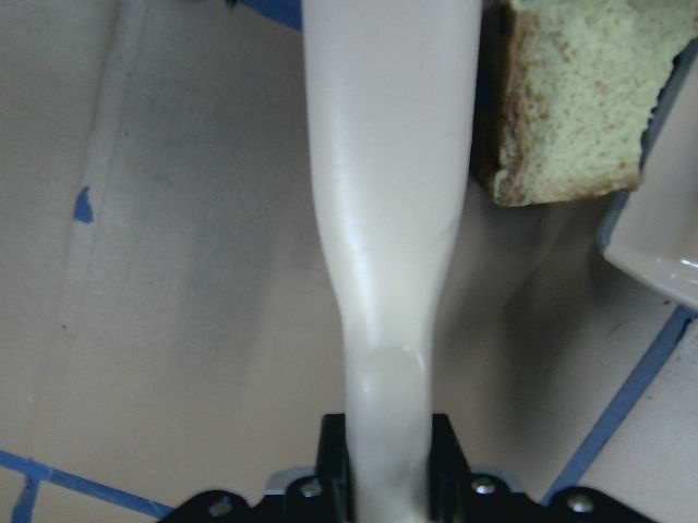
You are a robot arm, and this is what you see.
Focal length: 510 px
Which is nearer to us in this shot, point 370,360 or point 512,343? point 370,360
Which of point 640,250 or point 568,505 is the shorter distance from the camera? point 568,505
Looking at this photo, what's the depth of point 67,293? about 21.2 cm
